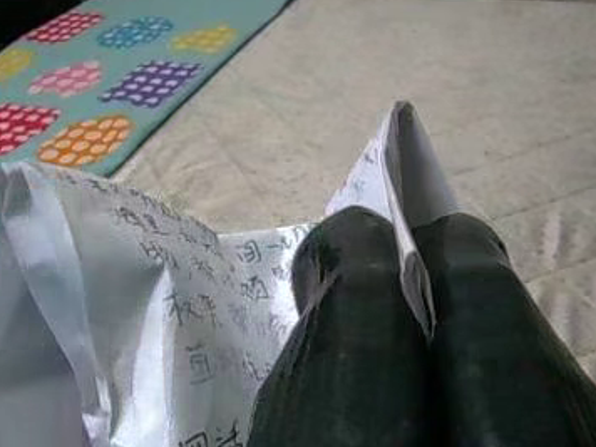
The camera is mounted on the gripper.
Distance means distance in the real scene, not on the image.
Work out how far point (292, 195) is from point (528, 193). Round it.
10 inches
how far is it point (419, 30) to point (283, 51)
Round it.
9 inches
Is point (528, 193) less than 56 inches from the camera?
yes
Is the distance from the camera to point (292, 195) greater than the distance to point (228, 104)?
no
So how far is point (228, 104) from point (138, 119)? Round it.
5 inches
